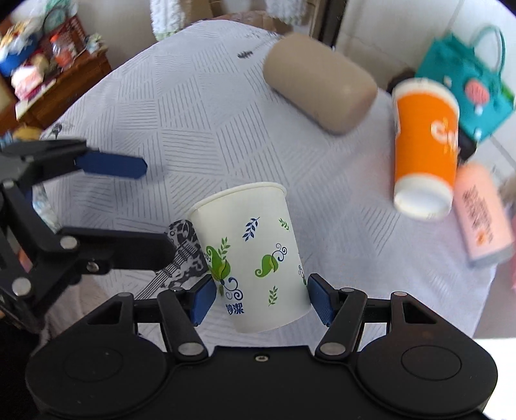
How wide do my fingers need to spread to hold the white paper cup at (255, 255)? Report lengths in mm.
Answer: Around 46 mm across.
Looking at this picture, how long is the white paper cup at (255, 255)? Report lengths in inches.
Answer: 2.8 in, roughly.
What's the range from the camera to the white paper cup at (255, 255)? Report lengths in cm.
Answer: Maybe 11.2 cm.
